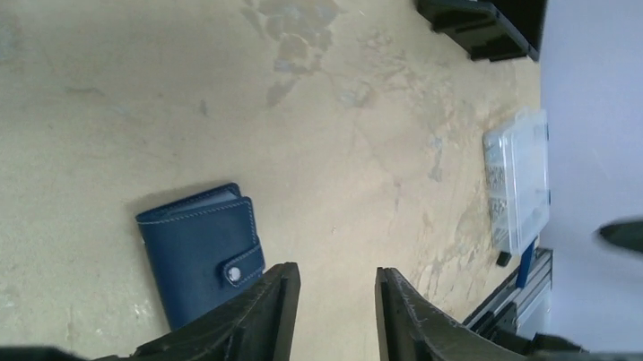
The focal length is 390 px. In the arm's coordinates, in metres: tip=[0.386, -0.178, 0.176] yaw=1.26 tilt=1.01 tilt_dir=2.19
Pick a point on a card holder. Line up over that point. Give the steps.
Card holder: at (198, 230)
Spot straight below the gripper: (189, 229)
Error right in the image ≈ 0.006 m
Error up in the image ≈ -0.001 m
Image right, in the arm's axes = (cos(yaw), sin(yaw)) = (cos(1.26), sin(1.26)) = (0.306, 0.952)
Image up, in the arm's axes = (-sin(yaw), cos(yaw)) = (-0.952, 0.306)
Move = error right * image right + error up * image up = 0.006 * (0.306, 0.952) + (-0.001) * (-0.952, 0.306) = (0.003, 0.005) m
Target = tip + move = (0.386, -0.178) + (0.003, 0.005) = (0.389, -0.173) m
Distance to move = sqrt(0.003^2 + 0.005^2) = 0.006 m
Already lined up (within 0.02 m)? 0.006 < 0.02, so yes
